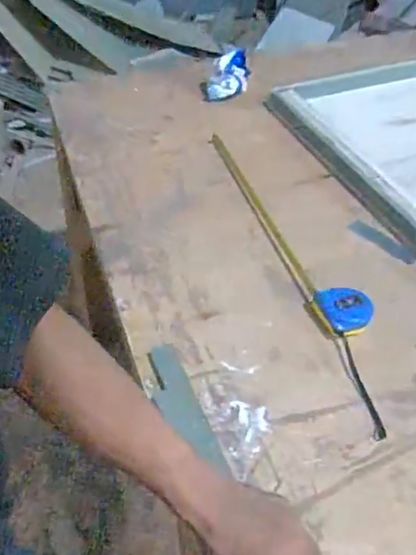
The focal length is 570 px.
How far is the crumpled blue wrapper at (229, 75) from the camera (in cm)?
118.4
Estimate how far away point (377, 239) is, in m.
0.848
